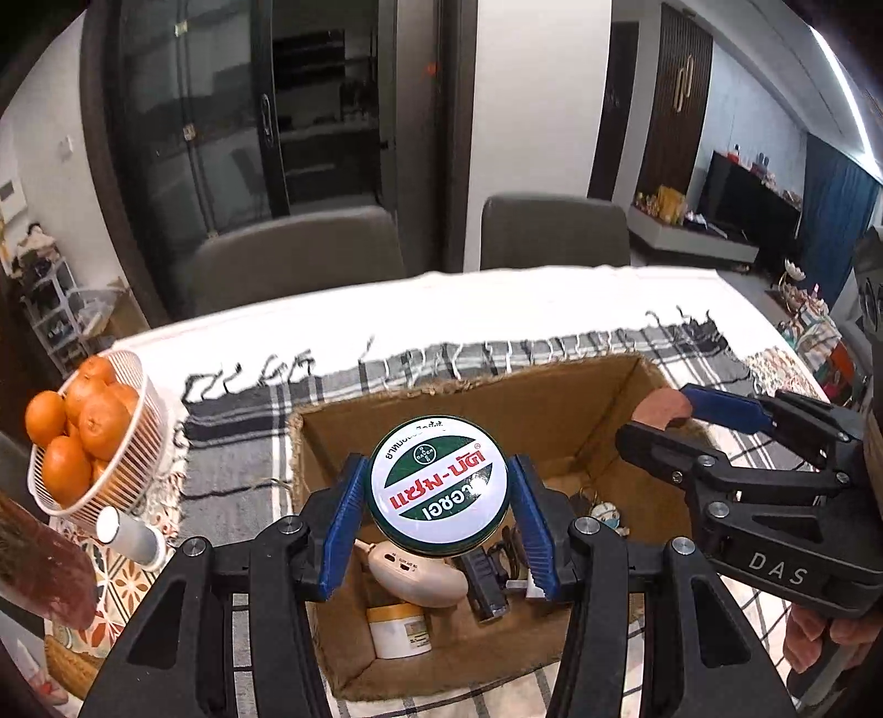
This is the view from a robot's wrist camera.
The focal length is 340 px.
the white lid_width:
0.045 m.
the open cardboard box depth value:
0.227 m.
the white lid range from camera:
0.103 m.
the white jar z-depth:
0.178 m.
